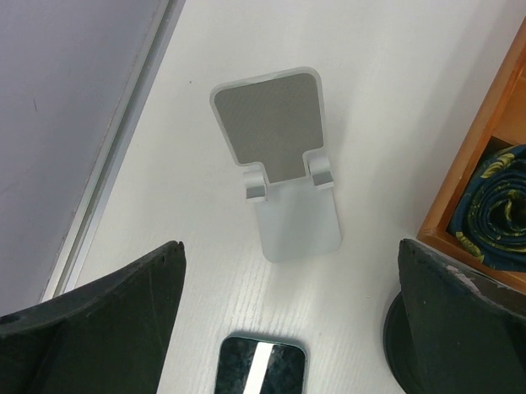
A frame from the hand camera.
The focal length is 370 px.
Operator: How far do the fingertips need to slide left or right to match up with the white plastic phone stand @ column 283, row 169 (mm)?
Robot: Left: 6 mm
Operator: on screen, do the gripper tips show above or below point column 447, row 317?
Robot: Above
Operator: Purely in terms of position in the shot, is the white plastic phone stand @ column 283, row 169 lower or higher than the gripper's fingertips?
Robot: Higher
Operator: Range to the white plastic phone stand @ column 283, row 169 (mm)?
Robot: 265 mm
